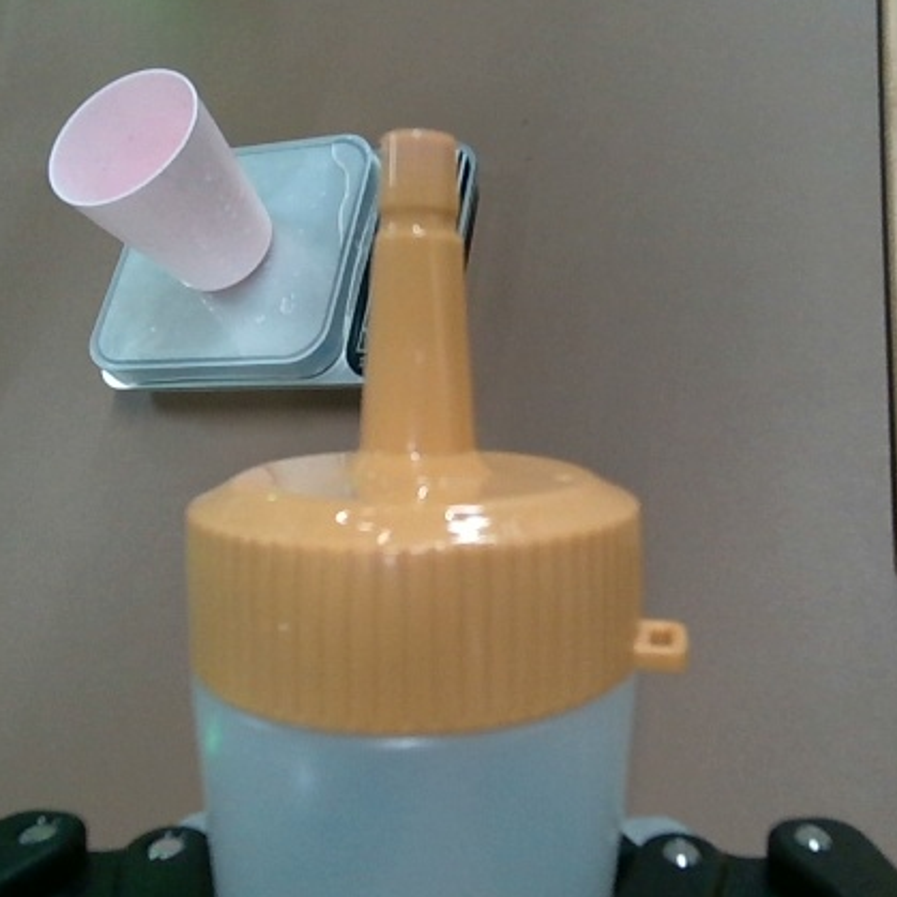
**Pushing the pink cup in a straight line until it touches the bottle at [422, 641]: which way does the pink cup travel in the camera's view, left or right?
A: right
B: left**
A

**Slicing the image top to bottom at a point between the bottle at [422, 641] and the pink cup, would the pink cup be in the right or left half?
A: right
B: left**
B

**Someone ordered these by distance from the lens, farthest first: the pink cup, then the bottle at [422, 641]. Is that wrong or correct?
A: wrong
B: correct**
B

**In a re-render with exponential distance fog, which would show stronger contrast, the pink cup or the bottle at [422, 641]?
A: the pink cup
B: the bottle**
B

